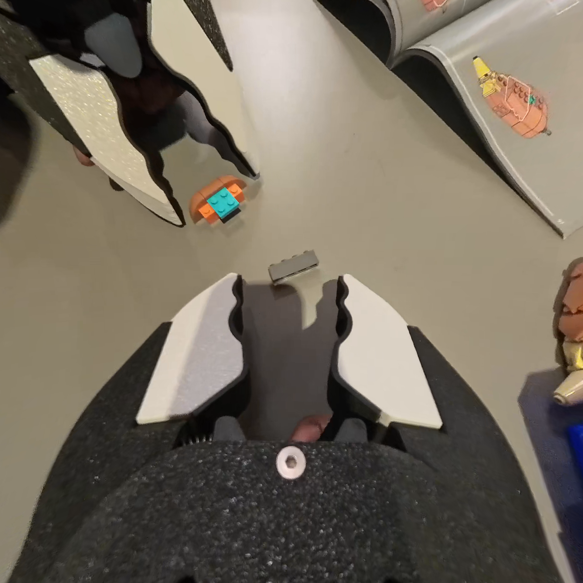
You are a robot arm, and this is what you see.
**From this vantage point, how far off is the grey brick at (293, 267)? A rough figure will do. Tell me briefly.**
The camera is separated from the grey brick at (293, 267) by 16 centimeters.

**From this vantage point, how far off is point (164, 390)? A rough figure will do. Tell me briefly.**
The camera is separated from point (164, 390) by 7 centimeters.

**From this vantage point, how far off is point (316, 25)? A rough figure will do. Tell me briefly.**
The camera is separated from point (316, 25) by 21 centimeters.

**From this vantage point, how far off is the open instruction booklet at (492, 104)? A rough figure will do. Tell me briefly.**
The camera is separated from the open instruction booklet at (492, 104) by 17 centimeters.

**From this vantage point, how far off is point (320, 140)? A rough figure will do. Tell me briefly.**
The camera is separated from point (320, 140) by 19 centimeters.

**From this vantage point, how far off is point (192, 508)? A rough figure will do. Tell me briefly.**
The camera is separated from point (192, 508) by 4 centimeters.

